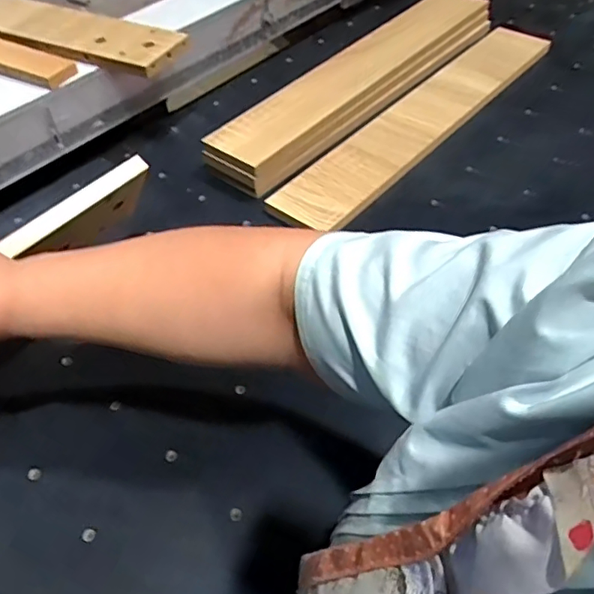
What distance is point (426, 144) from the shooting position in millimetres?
733

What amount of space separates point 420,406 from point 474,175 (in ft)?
1.638

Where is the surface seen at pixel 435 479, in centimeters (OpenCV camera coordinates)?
(6.0, 7.9, 24.0)

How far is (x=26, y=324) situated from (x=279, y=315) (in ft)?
0.545

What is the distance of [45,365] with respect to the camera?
514mm

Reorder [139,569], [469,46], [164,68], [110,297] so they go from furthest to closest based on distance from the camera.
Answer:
[469,46]
[164,68]
[139,569]
[110,297]

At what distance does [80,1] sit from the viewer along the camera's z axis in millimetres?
805

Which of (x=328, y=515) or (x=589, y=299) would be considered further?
(x=328, y=515)

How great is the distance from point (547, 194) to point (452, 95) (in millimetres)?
236

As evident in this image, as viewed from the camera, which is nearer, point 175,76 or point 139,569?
point 139,569

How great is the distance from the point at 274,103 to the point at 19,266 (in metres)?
0.461

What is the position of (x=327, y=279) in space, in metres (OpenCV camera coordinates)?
(0.017, -0.010, 0.307)

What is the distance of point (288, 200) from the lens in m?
0.646

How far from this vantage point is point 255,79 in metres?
0.867

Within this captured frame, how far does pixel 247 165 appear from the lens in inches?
25.69

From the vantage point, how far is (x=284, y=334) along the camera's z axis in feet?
1.137

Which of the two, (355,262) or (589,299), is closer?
(589,299)

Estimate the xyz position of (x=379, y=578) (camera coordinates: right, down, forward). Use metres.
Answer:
(0.036, 0.122, 0.241)

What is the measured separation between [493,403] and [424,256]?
0.316 ft

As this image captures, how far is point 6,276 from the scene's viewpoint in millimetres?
361

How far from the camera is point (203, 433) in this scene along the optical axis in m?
0.477

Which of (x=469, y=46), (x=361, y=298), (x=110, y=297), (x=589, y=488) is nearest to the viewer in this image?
(x=589, y=488)

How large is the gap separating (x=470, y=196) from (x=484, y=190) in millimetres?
20
